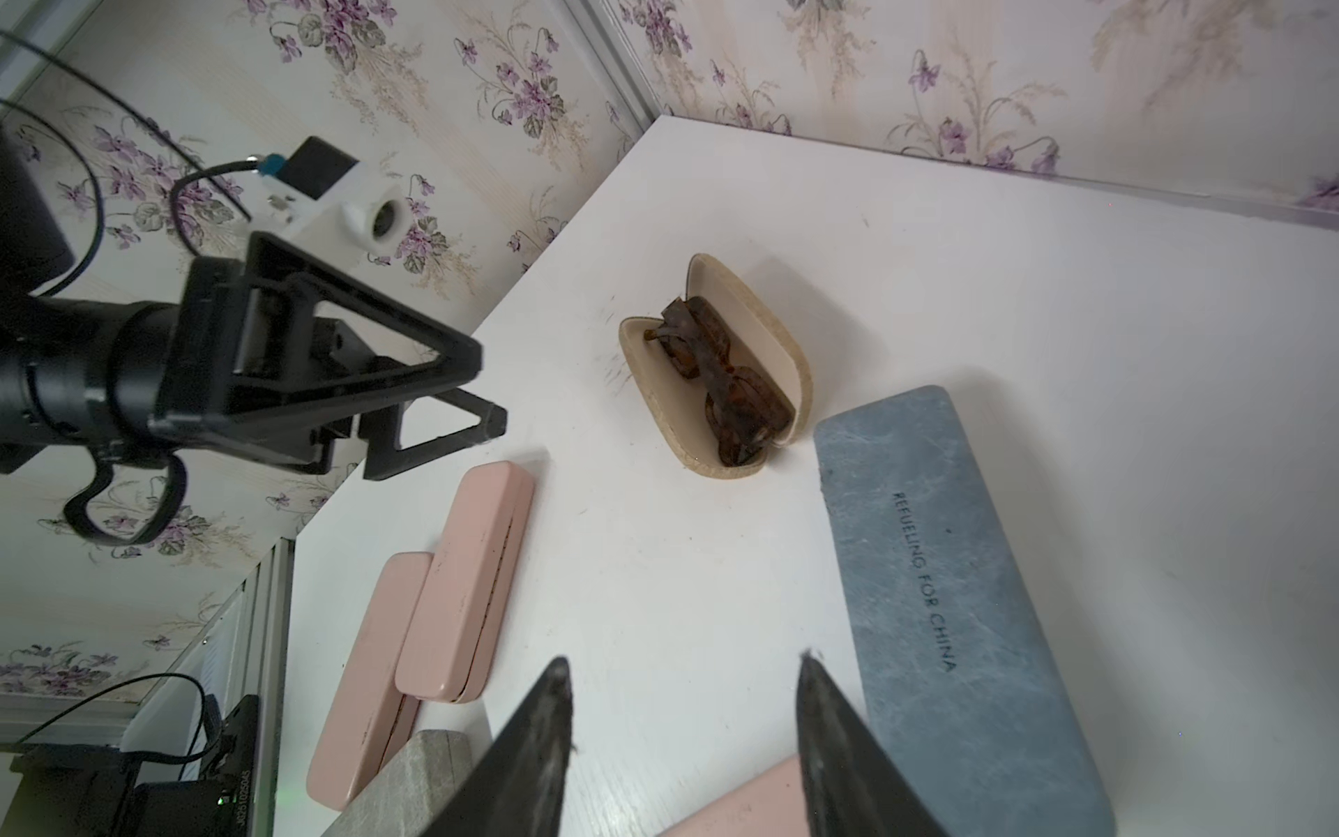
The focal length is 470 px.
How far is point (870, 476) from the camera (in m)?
0.217
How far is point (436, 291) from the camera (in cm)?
62.0
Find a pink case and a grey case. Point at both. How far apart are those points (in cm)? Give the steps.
Pink case: pixel (443, 667), depth ≈ 31.8 cm
Grey case: pixel (973, 725), depth ≈ 16.1 cm
Gap across the image ≈ 26.5 cm
Depth gap = 31.8 − 16.1 = 15.7 cm
Total distance = √(gap across the image² + depth gap²) = √(26.5² + 15.7²) = 30.8 cm
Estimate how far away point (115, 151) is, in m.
0.427
